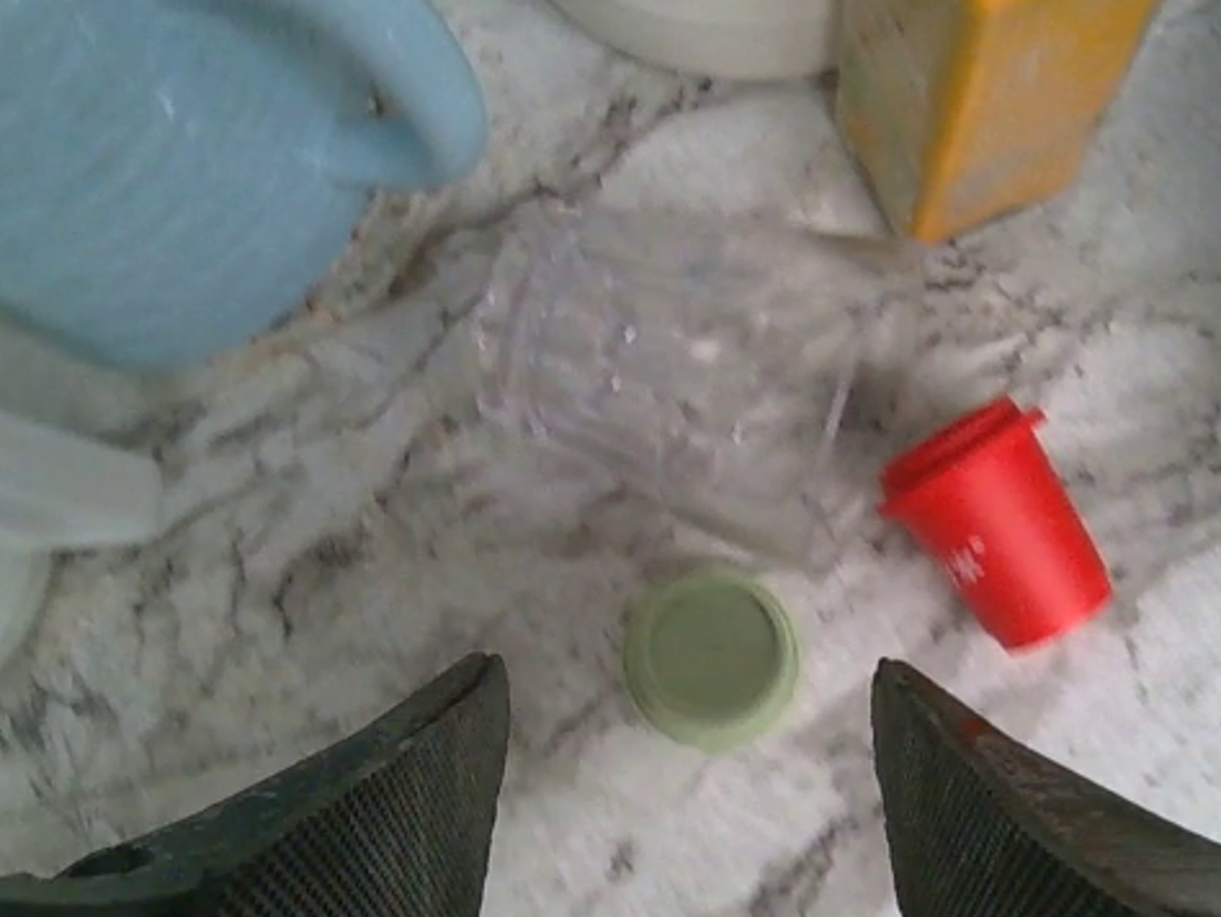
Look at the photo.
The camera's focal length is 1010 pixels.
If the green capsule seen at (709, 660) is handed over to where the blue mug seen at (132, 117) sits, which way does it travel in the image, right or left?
left
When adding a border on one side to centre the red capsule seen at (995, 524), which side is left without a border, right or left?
left
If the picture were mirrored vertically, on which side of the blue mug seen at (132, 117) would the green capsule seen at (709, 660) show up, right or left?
right
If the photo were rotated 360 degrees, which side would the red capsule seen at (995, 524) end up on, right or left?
right
